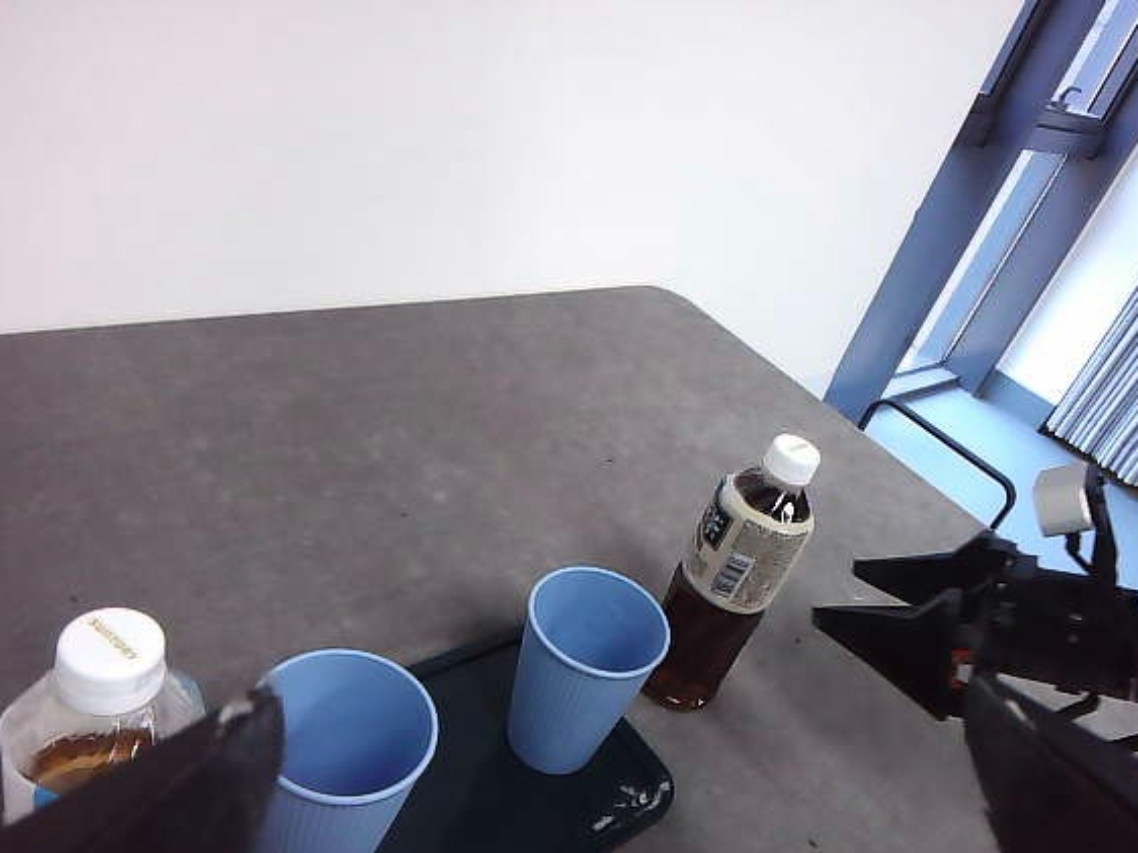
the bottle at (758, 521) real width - 6.0 cm
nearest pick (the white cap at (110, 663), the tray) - the white cap
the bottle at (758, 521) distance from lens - 55.1 cm
